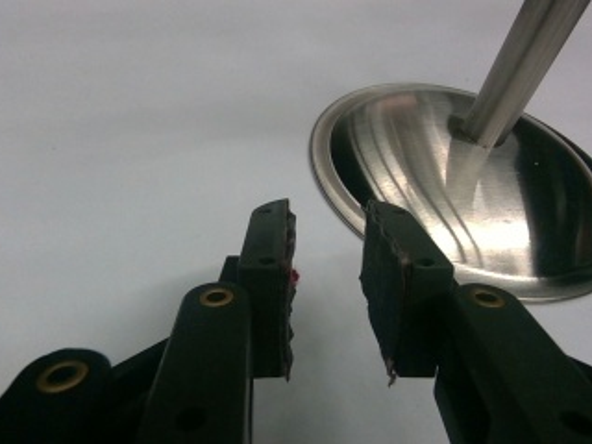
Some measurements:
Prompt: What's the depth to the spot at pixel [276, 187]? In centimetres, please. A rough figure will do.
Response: 17 centimetres or so.

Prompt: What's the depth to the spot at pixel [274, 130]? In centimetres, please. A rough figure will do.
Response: 20 centimetres or so.

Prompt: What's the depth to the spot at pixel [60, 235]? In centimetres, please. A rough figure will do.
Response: 14 centimetres or so.

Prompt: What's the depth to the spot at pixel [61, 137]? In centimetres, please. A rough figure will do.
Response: 18 centimetres or so.

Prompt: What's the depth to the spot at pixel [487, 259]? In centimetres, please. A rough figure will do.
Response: 15 centimetres or so.

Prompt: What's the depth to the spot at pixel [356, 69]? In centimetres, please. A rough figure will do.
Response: 25 centimetres or so.

